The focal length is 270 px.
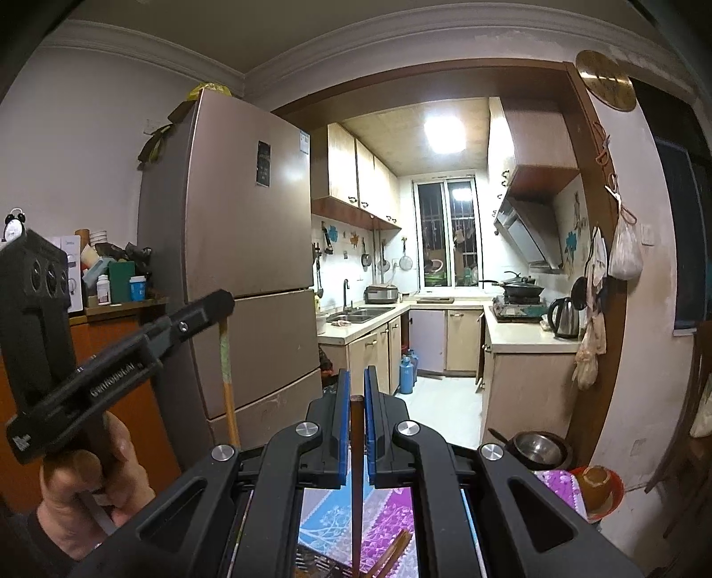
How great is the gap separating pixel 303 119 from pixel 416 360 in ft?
7.57

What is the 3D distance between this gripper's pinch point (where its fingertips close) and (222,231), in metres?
0.75

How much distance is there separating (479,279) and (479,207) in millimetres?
856

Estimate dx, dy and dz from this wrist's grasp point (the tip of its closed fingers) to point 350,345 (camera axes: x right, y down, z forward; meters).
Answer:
(-0.022, 0.210, 1.457)

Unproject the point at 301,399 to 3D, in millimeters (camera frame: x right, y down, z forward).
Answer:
(-212, 384, 1038)

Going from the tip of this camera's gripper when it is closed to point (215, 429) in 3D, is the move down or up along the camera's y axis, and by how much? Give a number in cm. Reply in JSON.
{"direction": "down", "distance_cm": 34.7}

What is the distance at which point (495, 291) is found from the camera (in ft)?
9.22

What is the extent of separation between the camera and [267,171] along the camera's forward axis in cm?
85.3

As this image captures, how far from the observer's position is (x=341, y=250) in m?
2.64

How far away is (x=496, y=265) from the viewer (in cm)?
282.3

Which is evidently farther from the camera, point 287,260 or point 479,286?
point 479,286

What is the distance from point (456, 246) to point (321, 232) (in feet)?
5.54

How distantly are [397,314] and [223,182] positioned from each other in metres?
1.99

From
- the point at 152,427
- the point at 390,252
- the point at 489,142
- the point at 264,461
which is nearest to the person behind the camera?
the point at 264,461

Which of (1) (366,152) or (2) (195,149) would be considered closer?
(2) (195,149)

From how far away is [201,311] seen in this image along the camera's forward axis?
142 millimetres

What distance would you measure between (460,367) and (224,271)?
2563 millimetres

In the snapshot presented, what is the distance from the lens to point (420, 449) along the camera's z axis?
0.230ft

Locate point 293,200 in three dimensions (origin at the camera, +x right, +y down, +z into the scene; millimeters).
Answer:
(-235, -397, 988)

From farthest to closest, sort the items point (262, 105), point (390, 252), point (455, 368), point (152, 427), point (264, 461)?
point (390, 252) > point (455, 368) > point (262, 105) > point (152, 427) > point (264, 461)

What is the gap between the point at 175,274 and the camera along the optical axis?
2.228ft

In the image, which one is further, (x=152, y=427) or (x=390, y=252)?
(x=390, y=252)

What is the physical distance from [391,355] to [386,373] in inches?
6.82

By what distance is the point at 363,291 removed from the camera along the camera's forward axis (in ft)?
10.03

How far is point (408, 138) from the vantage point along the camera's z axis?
2.09 m

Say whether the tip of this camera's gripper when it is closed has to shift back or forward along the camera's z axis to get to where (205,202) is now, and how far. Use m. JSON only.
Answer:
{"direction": "forward", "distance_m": 0.535}

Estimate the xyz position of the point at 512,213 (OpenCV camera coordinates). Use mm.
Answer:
(1148, -655, 1678)
